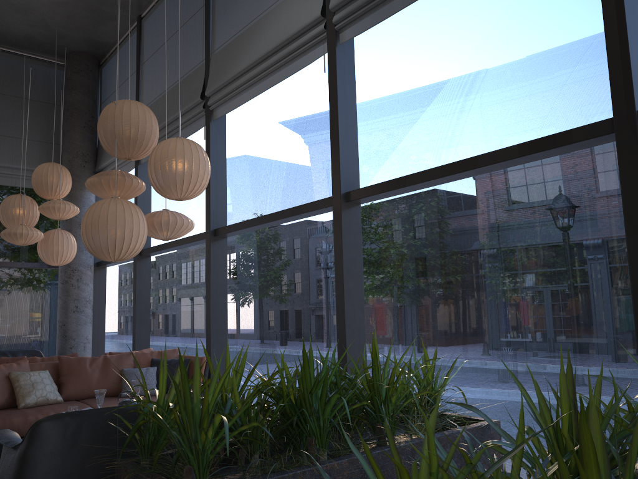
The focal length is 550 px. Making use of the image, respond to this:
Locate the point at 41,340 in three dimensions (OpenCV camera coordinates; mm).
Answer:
(-8092, 2952, 16108)

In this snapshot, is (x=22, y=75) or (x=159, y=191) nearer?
(x=159, y=191)

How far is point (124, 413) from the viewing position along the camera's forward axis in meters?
2.56

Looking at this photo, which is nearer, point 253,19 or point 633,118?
point 633,118

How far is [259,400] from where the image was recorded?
2523mm

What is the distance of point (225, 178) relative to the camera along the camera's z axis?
591 centimetres

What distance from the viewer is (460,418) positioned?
3127 mm

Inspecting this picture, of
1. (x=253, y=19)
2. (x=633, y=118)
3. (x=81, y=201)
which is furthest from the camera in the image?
(x=81, y=201)

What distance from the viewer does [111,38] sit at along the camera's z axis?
841 centimetres

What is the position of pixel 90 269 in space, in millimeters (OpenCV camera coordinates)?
(-3513, 454, 8478)

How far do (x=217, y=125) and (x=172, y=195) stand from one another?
6.70ft

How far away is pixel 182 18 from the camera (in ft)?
21.8

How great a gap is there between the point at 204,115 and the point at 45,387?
313 centimetres

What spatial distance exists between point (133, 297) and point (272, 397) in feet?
17.4

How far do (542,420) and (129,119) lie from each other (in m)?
3.61

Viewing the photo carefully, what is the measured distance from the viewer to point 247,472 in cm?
233

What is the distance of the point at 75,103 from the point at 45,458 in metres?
7.43

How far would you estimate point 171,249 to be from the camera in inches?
266

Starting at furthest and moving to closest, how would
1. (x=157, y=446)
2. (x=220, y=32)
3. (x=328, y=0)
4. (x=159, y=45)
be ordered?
(x=159, y=45) > (x=220, y=32) > (x=328, y=0) > (x=157, y=446)

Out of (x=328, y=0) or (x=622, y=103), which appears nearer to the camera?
(x=622, y=103)

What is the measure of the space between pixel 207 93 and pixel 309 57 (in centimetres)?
166

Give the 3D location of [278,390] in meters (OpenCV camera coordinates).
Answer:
(-0.18, 0.67, 2.44)

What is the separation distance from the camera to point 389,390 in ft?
8.75
